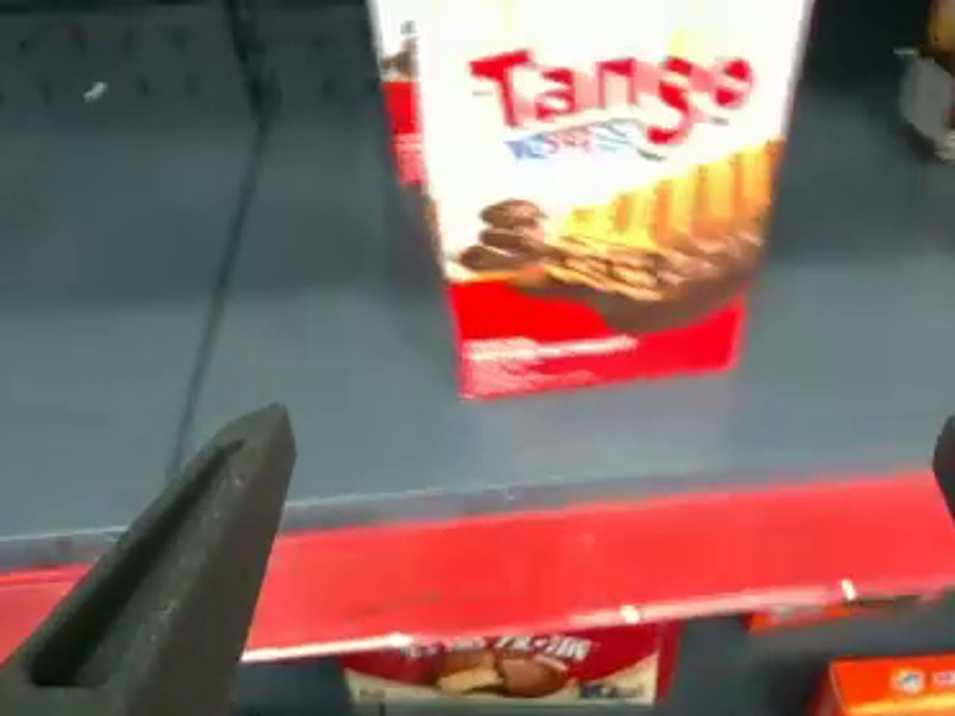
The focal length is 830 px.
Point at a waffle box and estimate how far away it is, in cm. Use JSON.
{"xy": [602, 103], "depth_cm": 23.2}
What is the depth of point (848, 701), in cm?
53.8
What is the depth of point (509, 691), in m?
0.618
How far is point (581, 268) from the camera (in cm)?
26.6
